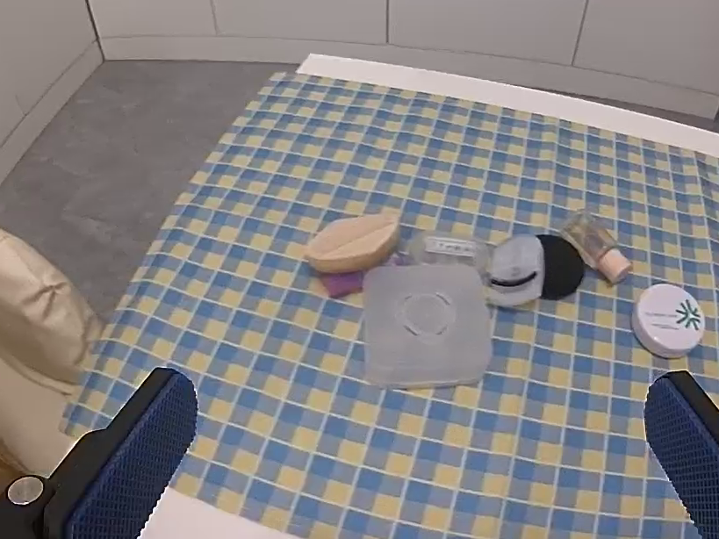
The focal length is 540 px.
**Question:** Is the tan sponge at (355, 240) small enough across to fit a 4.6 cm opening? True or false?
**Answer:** false

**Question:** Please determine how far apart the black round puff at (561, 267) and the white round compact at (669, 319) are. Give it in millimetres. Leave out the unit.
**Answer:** 90

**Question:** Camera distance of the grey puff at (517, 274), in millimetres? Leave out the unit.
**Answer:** 372

